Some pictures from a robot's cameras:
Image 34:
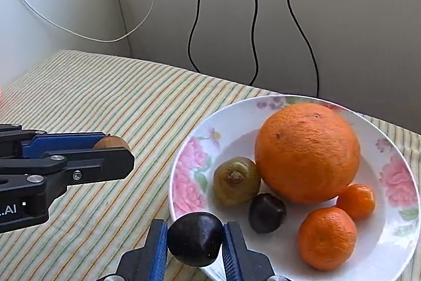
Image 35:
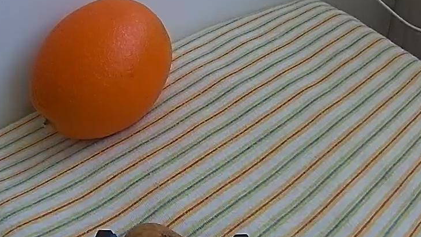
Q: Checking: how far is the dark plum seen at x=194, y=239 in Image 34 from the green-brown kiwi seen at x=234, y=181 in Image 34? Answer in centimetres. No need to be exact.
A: About 7 centimetres, straight-line.
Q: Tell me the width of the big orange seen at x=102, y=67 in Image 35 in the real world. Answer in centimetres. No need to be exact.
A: Around 7 centimetres across.
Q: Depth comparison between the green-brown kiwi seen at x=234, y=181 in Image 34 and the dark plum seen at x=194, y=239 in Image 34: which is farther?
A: It's the green-brown kiwi.
